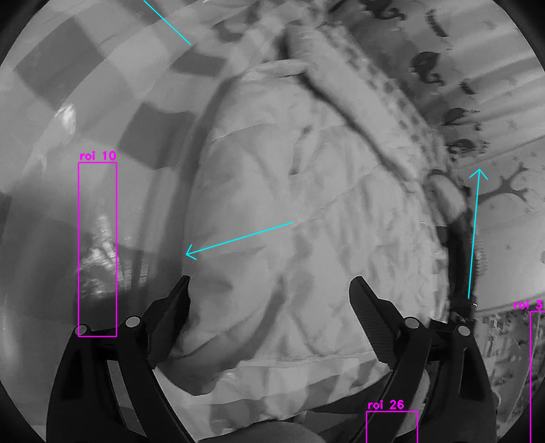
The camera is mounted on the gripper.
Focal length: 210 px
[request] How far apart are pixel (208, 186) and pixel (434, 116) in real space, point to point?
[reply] roughly 1.389 meters
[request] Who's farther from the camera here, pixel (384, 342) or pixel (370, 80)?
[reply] The farther one is pixel (370, 80).
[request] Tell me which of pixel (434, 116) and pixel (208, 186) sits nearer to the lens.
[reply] Pixel (208, 186), it seems.
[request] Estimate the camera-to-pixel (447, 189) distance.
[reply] About 0.650 meters from the camera.
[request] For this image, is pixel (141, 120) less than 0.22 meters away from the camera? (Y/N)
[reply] Y
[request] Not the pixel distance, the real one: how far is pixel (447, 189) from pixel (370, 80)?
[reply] They're about 0.549 meters apart.
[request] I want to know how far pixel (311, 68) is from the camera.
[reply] 0.263 meters or so.
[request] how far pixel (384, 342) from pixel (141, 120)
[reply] Somewhere around 0.189 meters.
